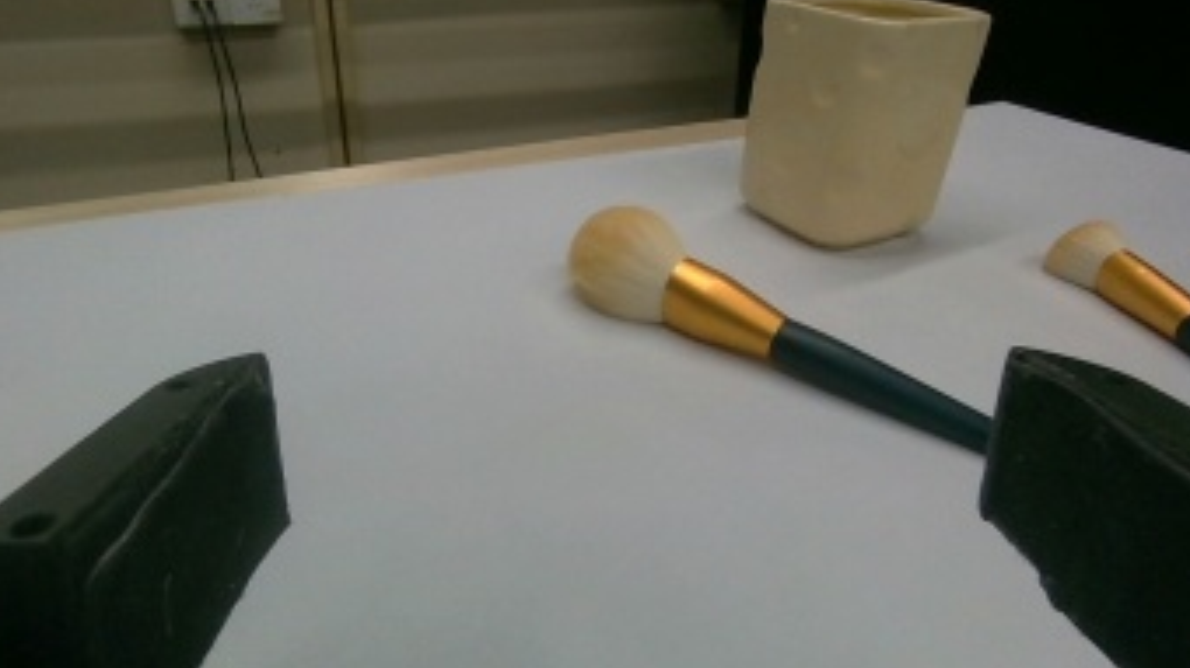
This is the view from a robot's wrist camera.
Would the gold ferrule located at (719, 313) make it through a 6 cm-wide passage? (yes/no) Yes
